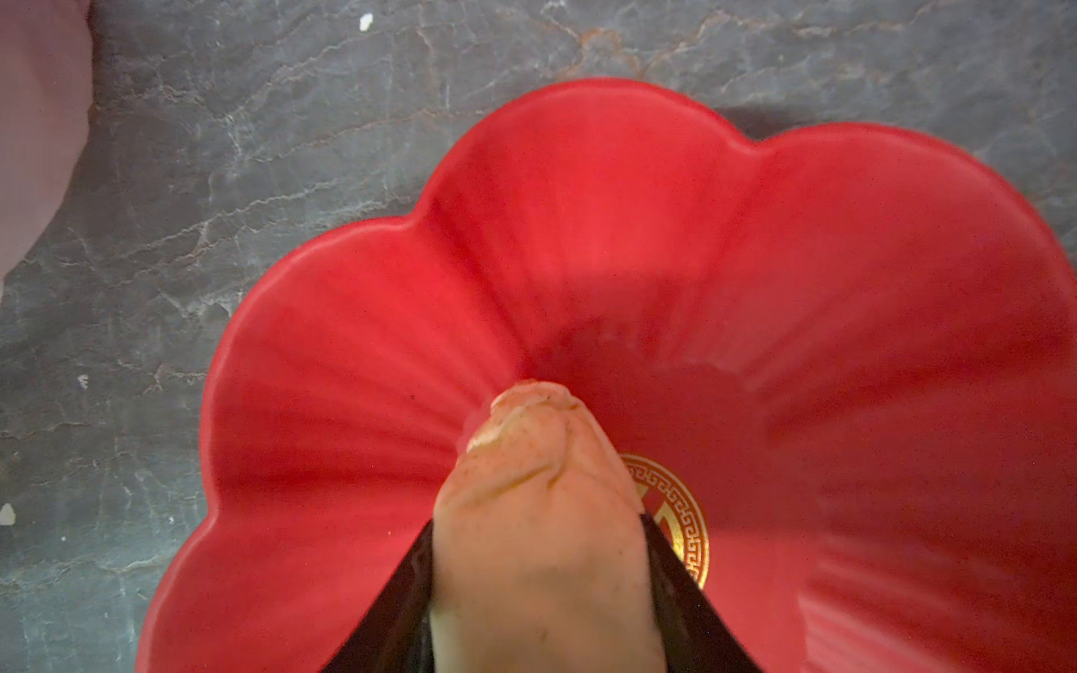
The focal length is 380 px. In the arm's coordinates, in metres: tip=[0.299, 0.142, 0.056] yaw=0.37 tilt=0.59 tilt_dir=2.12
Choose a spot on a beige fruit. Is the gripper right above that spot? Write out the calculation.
Beige fruit: pixel (536, 512)
Going straight down, the gripper lands at: (527, 543)
Offset right in the image ≈ 0.004 m
Offset up in the image ≈ 0.014 m
Image right, in the arm's axes = (cos(yaw), sin(yaw)) = (cos(0.37), sin(0.37)) = (0.932, 0.362)
Image up, in the arm's axes = (-sin(yaw), cos(yaw)) = (-0.362, 0.932)
Move = offset right × image right + offset up × image up = 0.004 × (0.932, 0.362) + 0.014 × (-0.362, 0.932) = (-0.001, 0.014) m
New position = tip + move = (0.299, 0.142) + (-0.001, 0.014) = (0.298, 0.156) m
Length of the move = √((-0.001)² + 0.014²) = 0.014 m
Lined up (within 0.02 m)? 0.014 < 0.02, so yes
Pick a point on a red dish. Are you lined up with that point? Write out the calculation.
Red dish: pixel (582, 203)
Going straight down, the gripper lands at: (527, 543)
Offset right in the image ≈ 0.016 m
Offset up in the image ≈ 0.086 m
Image right, in the arm's axes = (cos(yaw), sin(yaw)) = (cos(0.37), sin(0.37)) = (0.932, 0.362)
Image up, in the arm's axes = (-sin(yaw), cos(yaw)) = (-0.362, 0.932)
Move = offset right × image right + offset up × image up = 0.016 × (0.932, 0.362) + 0.086 × (-0.362, 0.932) = (-0.016, 0.086) m
New position = tip + move = (0.299, 0.142) + (-0.016, 0.086) = (0.283, 0.228) m
Length of the move = √((-0.016)² + 0.086²) = 0.087 m
Lined up (within 0.02 m)? 0.087 ≥ 0.02, so no
